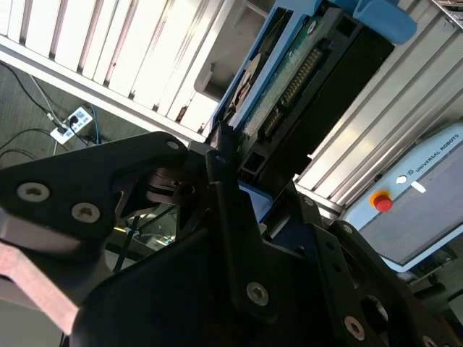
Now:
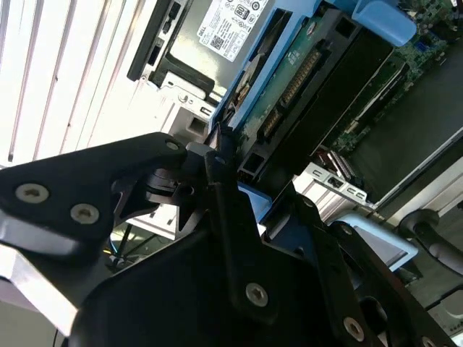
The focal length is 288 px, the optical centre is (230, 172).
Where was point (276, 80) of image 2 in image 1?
moved
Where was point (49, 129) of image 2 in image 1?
out of view
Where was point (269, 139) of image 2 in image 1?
moved
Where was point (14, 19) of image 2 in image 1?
out of view
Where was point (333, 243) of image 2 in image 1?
on the gripper
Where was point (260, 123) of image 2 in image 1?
moved
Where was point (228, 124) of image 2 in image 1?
moved
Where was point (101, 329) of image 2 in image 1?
on the gripper
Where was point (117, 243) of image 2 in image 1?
[129, 220]
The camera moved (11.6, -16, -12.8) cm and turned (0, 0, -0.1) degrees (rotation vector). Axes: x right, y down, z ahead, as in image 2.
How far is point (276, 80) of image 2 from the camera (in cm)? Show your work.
Match in image 1: it moved, so can't triangulate
Depth ≈ 12.9 cm
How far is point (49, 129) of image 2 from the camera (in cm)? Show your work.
Match in image 1: out of view, so can't triangulate
Depth ≈ 49.6 cm
